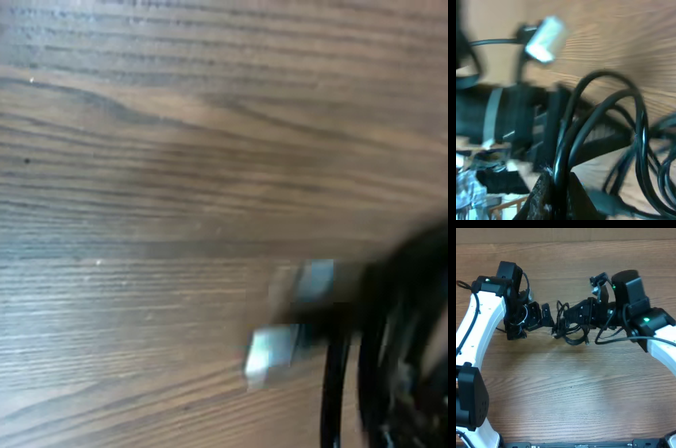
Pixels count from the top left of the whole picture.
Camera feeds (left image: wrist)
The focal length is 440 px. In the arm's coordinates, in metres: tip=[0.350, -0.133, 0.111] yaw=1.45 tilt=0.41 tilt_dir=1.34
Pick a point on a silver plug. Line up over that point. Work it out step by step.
Silver plug: at (286, 324)
Going straight down, the gripper lands at: (73, 198)
Gap right in the image ≈ 0.128 m
Gap up in the image ≈ -0.110 m
Image right, in the arm's axes = (cos(yaw), sin(yaw)) = (cos(1.45), sin(1.45)) = (0.121, 0.993)
Image up, in the arm's axes = (-sin(yaw), cos(yaw)) = (-0.993, 0.121)
Move = gap right × image right + gap up × image up = 0.128 × (0.121, 0.993) + (-0.110) × (-0.993, 0.121) = (0.125, 0.114) m
New position = tip + move = (0.350, -0.133) + (0.125, 0.114) = (0.475, -0.019) m
Distance to move = √(0.125² + 0.114²) = 0.169 m
Lined up before moving (within 0.02 m)? 0.169 ≥ 0.02, so no
